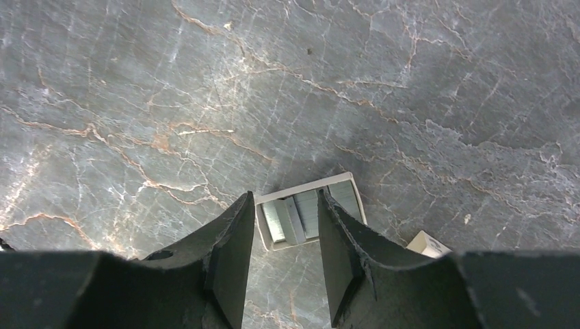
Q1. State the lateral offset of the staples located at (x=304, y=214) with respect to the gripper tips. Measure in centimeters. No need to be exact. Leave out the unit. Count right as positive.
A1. 1

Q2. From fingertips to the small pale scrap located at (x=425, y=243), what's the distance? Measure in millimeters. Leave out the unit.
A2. 80

